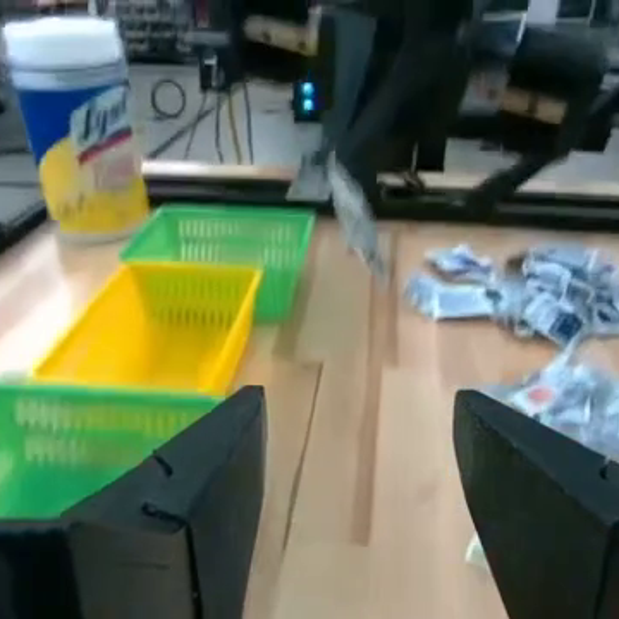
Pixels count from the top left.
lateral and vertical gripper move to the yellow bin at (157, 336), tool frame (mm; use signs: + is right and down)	[-138, 117]
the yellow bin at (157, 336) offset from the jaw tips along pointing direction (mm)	324
